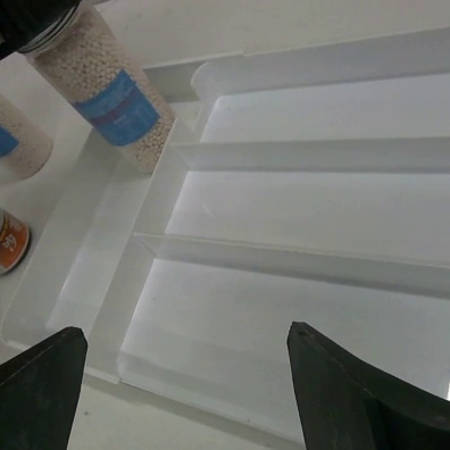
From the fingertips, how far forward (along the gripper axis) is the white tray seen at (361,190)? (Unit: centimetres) 15.1cm
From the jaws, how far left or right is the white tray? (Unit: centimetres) right 11.2cm
